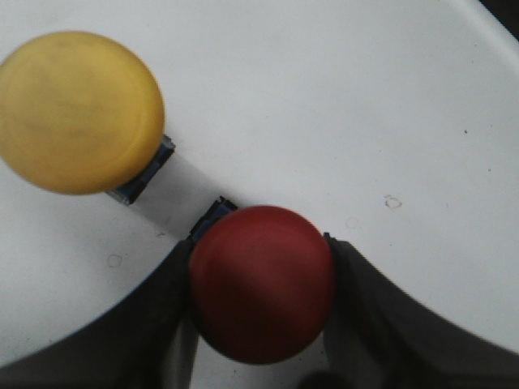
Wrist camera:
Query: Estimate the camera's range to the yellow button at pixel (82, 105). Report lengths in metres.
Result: 0.090m
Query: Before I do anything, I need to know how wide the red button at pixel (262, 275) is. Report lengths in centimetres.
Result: 3.6cm
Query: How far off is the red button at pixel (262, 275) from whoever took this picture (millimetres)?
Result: 97mm
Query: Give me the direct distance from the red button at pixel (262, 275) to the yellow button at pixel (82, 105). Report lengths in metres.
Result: 0.058m
